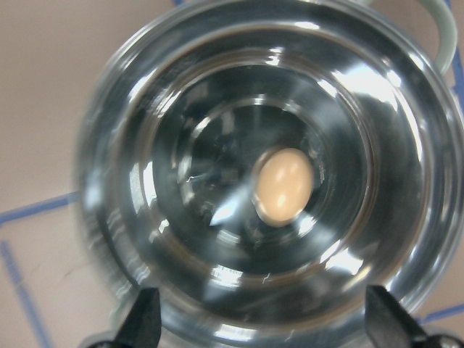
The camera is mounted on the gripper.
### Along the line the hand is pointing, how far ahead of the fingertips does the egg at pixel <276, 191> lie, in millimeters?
136 millimeters

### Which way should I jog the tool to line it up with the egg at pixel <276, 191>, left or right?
right

